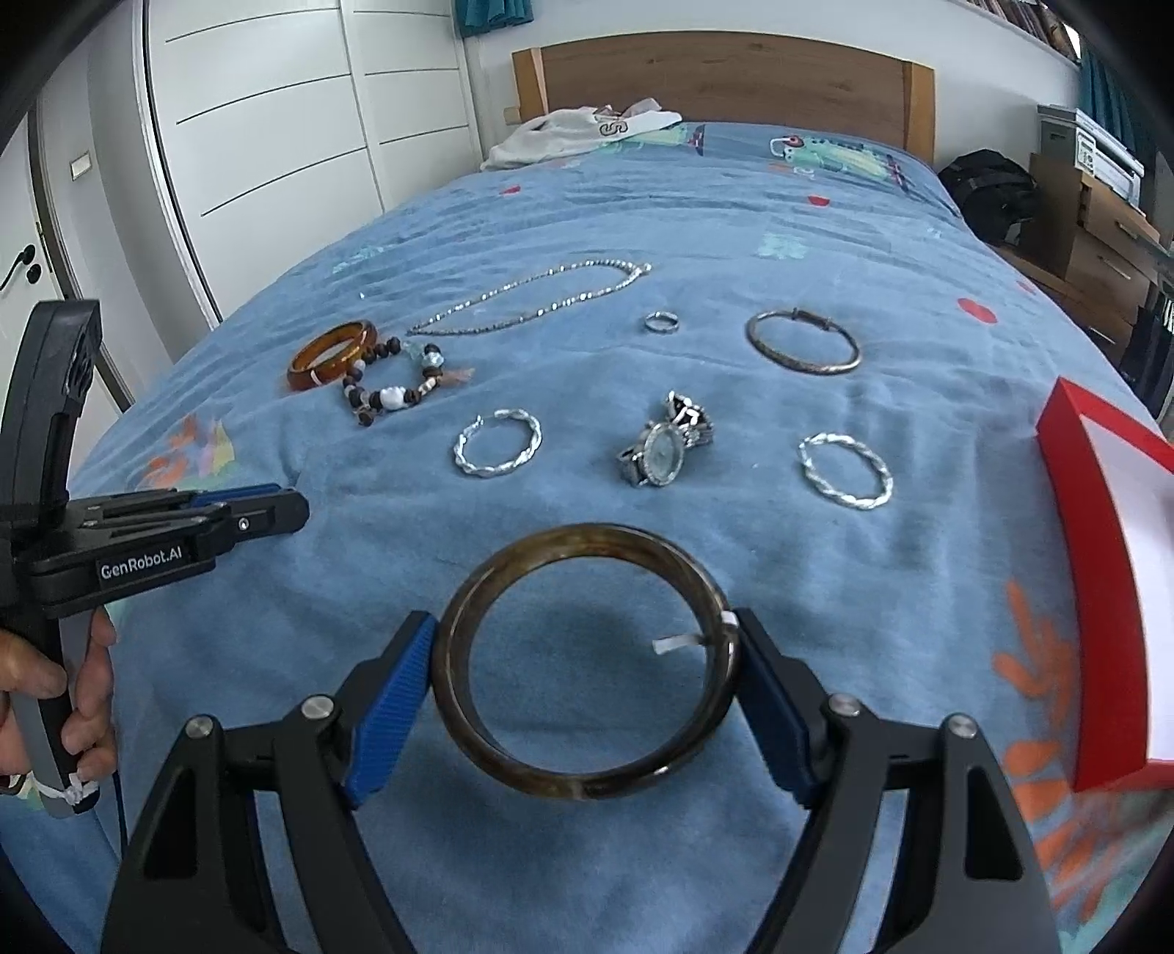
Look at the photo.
**Question:** The watch located at column 654, row 461 less wide than 3 cm?
**Answer:** yep

**Question:** For this image, determine the depth of the watch located at column 654, row 461.
**Answer:** about 16.5 cm

